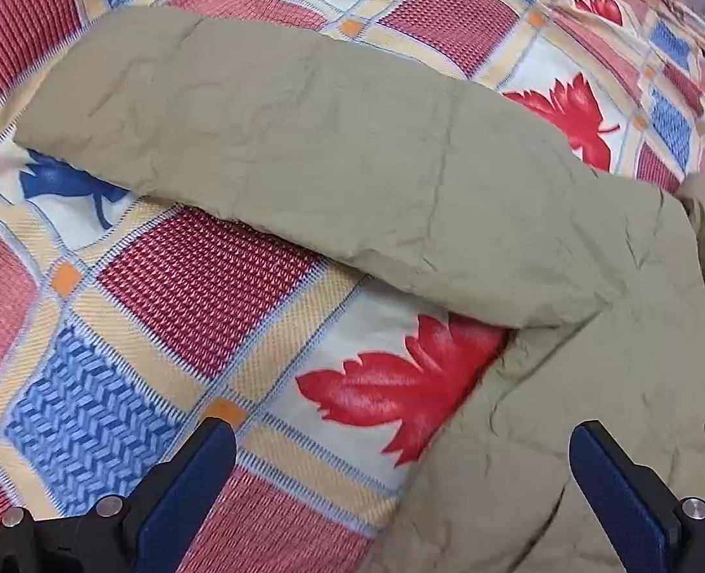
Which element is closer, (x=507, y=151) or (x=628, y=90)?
(x=507, y=151)

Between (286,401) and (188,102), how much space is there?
184 millimetres

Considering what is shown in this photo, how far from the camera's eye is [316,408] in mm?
199

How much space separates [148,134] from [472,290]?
0.209 metres

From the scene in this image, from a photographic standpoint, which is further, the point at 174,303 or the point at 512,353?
the point at 512,353

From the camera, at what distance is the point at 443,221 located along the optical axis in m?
0.211

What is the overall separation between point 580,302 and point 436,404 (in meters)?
0.115

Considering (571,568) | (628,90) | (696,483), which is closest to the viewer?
(571,568)

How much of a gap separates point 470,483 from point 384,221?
0.478 ft

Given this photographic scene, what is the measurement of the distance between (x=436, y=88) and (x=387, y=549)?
0.279 metres

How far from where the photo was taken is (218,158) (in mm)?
208

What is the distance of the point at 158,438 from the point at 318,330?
4.05 inches

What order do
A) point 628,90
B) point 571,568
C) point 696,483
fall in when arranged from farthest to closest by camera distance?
point 628,90
point 696,483
point 571,568

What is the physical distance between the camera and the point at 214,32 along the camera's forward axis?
0.232m

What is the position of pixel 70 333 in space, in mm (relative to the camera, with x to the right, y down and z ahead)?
(-157, 23, 181)

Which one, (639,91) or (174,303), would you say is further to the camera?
(639,91)

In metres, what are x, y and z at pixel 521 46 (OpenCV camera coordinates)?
(0.160, -0.244, 0.322)

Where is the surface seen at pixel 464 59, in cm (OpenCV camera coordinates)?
(8.9, -19.4, 29.0)

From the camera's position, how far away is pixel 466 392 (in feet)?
0.734

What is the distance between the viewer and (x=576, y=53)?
1.107 ft

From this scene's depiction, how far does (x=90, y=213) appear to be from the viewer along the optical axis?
20.9cm

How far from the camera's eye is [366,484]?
0.196 meters

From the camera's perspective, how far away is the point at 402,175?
0.707 feet
